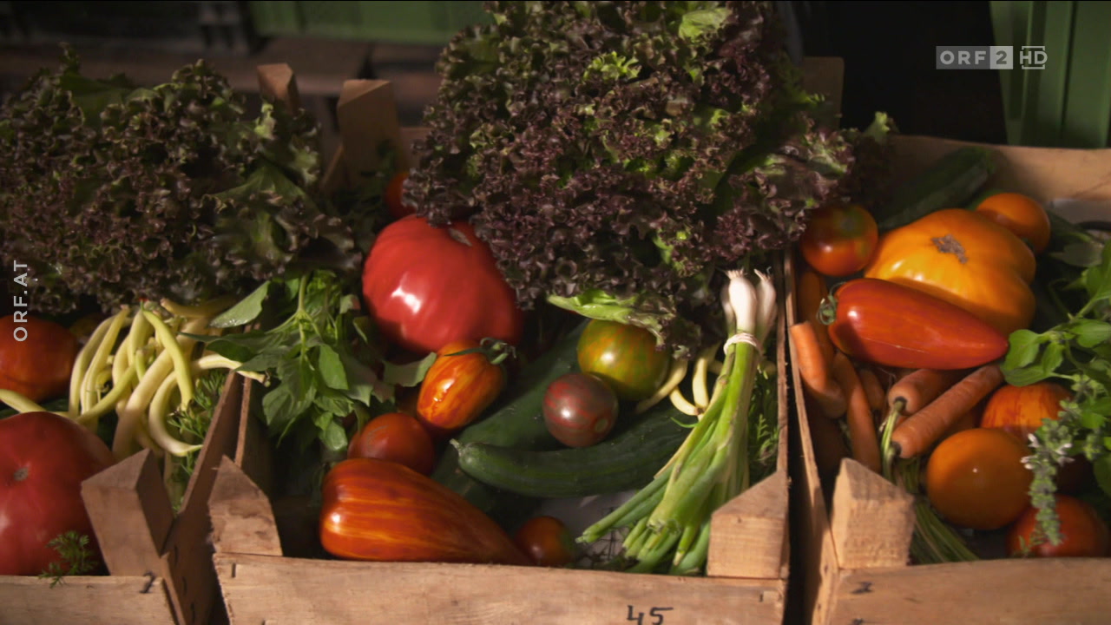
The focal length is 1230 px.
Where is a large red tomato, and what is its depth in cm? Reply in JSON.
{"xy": [437, 287], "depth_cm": 86.9}
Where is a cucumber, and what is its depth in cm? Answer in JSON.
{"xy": [581, 462], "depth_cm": 78.8}
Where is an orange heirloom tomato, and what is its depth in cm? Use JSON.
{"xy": [963, 266], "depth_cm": 83.6}
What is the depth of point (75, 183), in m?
0.823
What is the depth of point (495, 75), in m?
0.862
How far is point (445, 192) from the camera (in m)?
0.873
